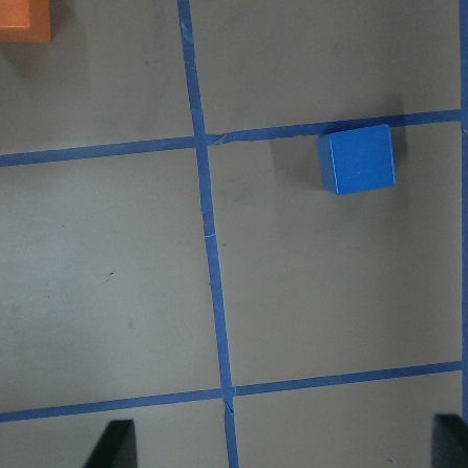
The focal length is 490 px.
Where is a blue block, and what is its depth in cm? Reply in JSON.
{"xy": [355, 157], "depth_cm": 38.5}
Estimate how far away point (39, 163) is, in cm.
42.1
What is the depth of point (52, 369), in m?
0.46
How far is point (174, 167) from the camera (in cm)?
42.8
